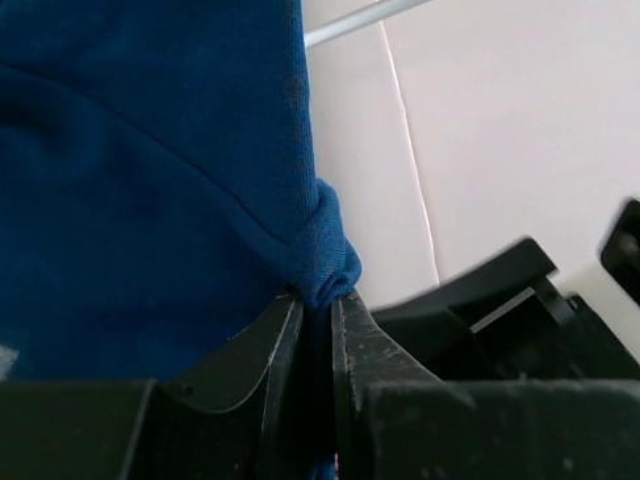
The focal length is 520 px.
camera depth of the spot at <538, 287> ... 0.227 m
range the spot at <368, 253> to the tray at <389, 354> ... no tray in view
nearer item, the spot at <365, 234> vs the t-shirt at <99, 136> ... the t-shirt at <99, 136>
